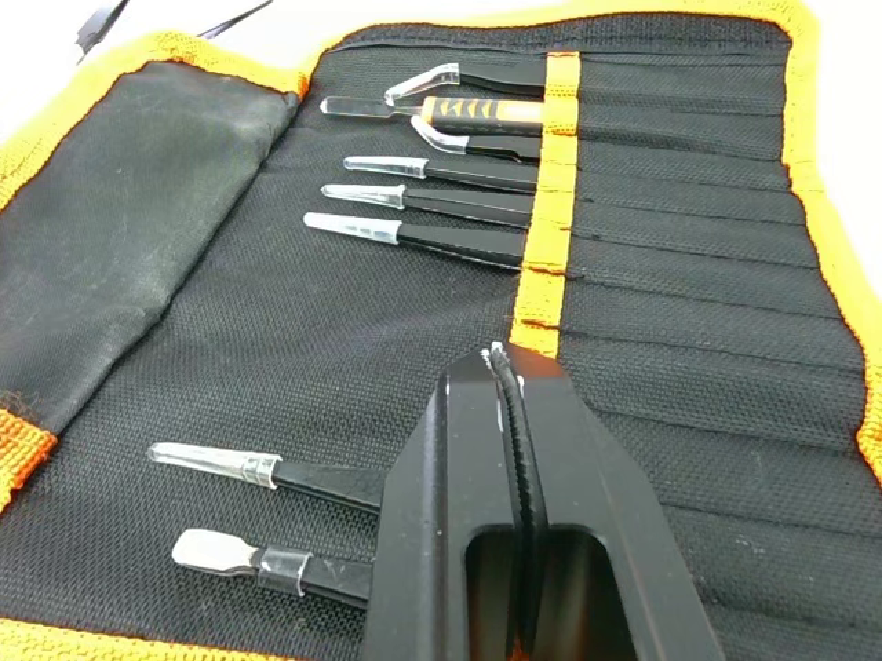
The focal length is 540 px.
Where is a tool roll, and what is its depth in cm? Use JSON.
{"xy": [175, 303], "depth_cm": 12.9}
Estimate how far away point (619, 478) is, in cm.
6.6
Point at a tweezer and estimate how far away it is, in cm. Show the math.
Position in the image: (510, 210)
Endpoints: (332, 184), (531, 213)
Size in pixels = sqrt((531 - 332)**2 + (213 - 184)**2) = 201 px
Physical size ~ 5.6 cm
Depth = focal length * physical size / size in pixels = 540 * 5.6 / 201 = 15.0 cm
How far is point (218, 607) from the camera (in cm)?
8.5
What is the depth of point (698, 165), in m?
0.14
